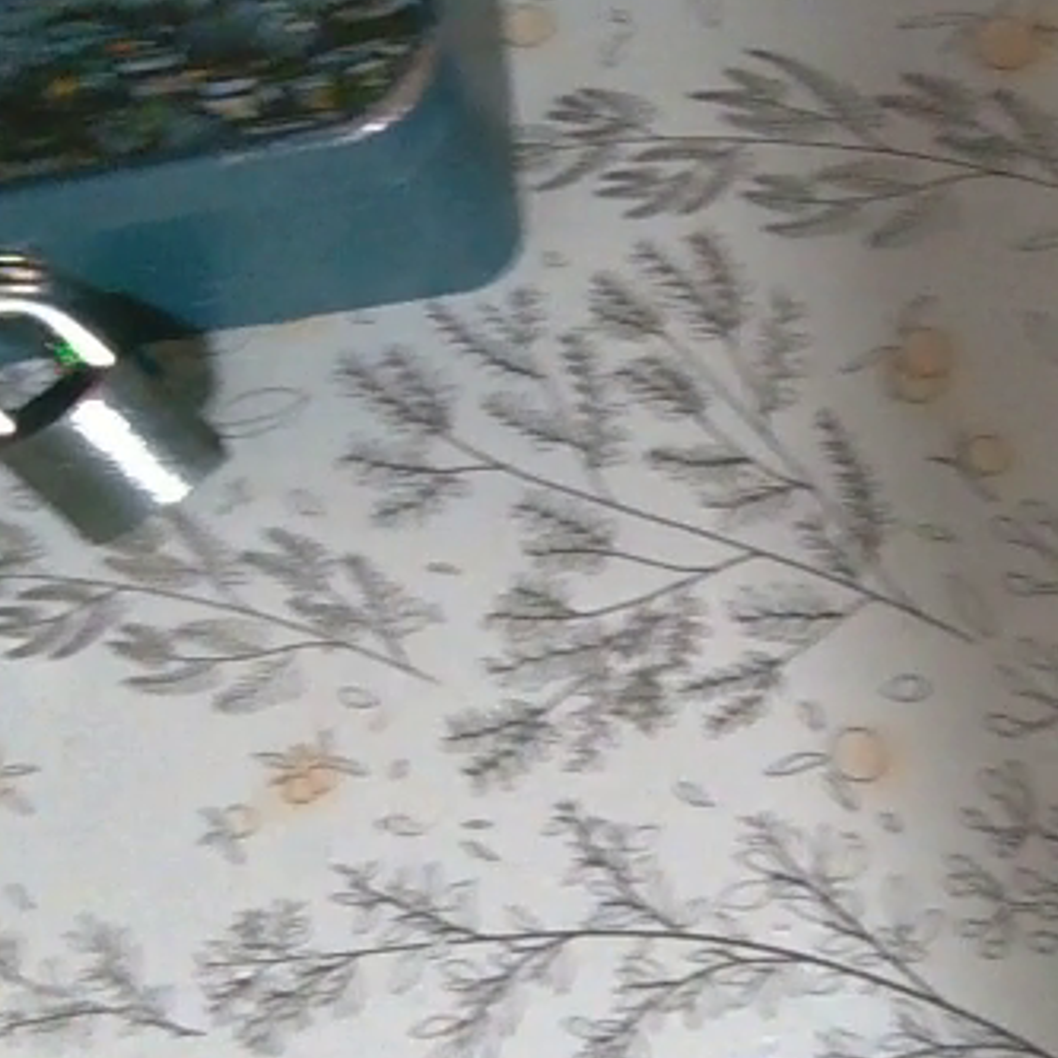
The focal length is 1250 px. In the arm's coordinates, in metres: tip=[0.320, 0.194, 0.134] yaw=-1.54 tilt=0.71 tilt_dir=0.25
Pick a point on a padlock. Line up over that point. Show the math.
Padlock: at (93, 420)
Going straight down, the gripper lands at: (685, 810)
Gap right in the picture ≈ -0.096 m
Gap up in the picture ≈ 0.066 m
Picture right, in the arm's axes = (cos(yaw), sin(yaw)) = (cos(-1.54), sin(-1.54)) = (0.031, -1.000)
Picture up, in the arm's axes = (-sin(yaw), cos(yaw)) = (1.000, 0.031)
Move = gap right × picture right + gap up × picture up = -0.096 × (0.031, -1.000) + 0.066 × (1.000, 0.031) = (0.063, 0.098) m
Goal = tip + move = (0.320, 0.194) + (0.063, 0.098) = (0.383, 0.292) m
Distance to move = √(0.063² + 0.098²) = 0.117 m
Lined up to begin with (within 0.02 m)? 0.117 ≥ 0.02, so no
